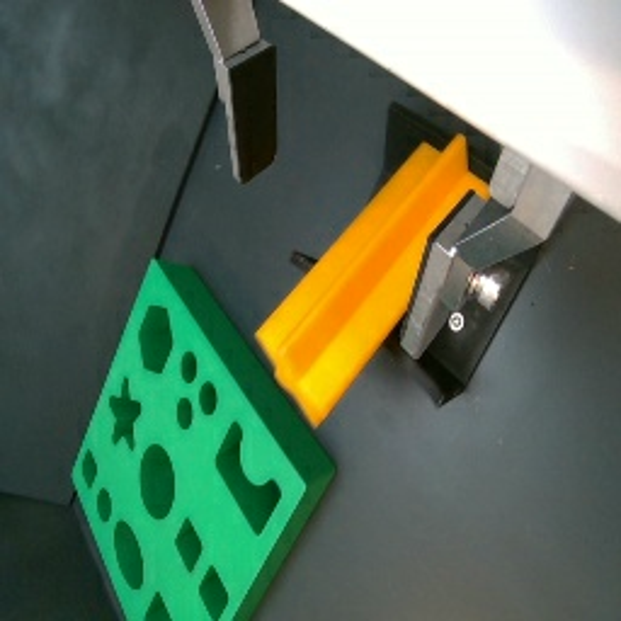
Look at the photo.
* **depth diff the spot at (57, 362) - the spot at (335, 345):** 25.6 centimeters.
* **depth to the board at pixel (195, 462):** 33.3 centimeters.
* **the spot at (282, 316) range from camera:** 21.2 centimeters.
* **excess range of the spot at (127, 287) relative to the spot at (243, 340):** 7.5 centimeters.
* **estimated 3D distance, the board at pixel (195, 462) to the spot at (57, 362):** 24.5 centimeters.
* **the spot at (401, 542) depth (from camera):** 28.5 centimeters.
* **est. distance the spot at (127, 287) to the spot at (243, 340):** 17.2 centimeters.
